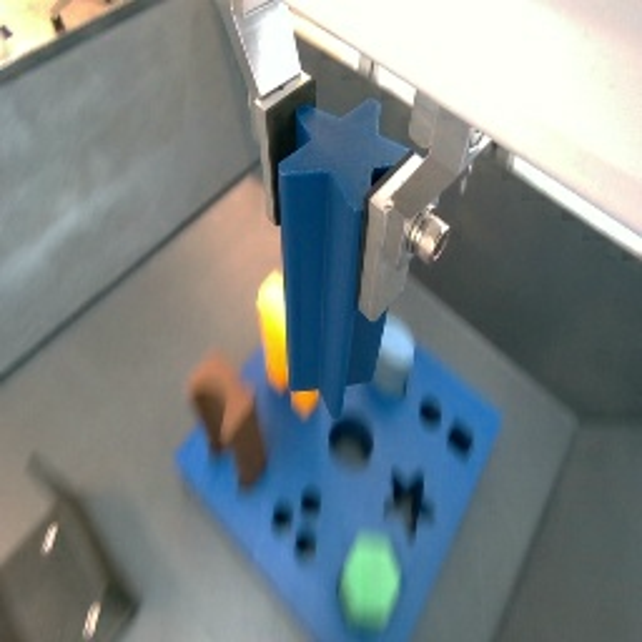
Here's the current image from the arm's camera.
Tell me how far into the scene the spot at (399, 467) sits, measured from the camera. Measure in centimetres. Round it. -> The camera is 36 centimetres from the spot at (399, 467).
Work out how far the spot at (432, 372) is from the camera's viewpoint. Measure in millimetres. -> I'd say 405 millimetres.
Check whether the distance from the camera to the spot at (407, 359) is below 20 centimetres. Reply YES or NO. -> NO.
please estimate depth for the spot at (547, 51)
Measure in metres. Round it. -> I'd estimate 0.06 metres.
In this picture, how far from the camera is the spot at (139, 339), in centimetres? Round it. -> Its depth is about 48 centimetres.
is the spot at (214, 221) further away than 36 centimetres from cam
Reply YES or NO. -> YES.
